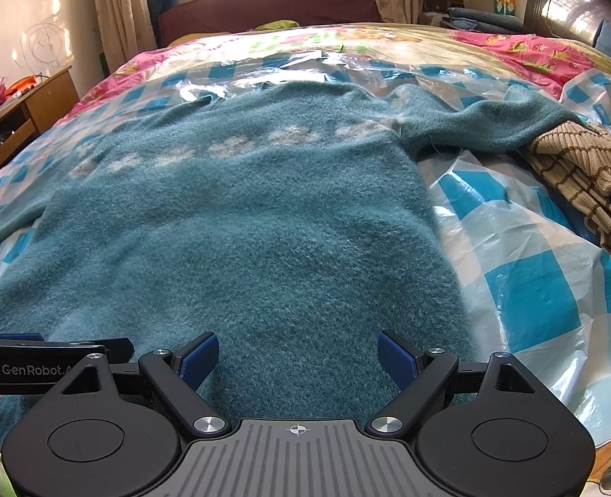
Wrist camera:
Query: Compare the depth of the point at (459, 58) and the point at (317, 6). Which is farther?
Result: the point at (317, 6)
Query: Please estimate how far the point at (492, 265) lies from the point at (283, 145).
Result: 22.3 centimeters
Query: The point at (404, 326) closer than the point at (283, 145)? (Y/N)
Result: Y
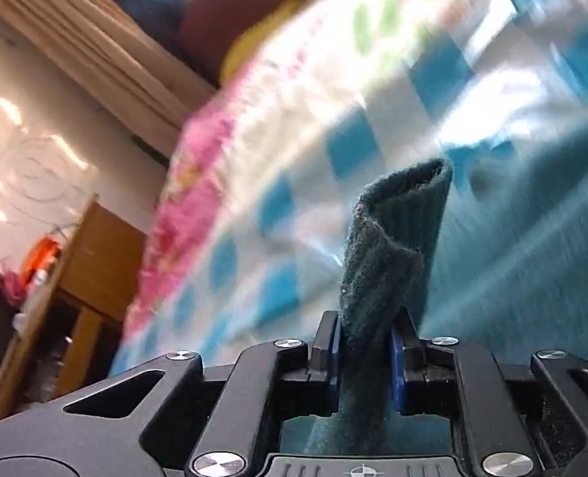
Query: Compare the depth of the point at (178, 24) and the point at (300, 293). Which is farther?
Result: the point at (178, 24)
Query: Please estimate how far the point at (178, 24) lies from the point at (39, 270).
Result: 135.4 centimeters
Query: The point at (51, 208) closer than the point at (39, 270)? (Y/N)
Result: N
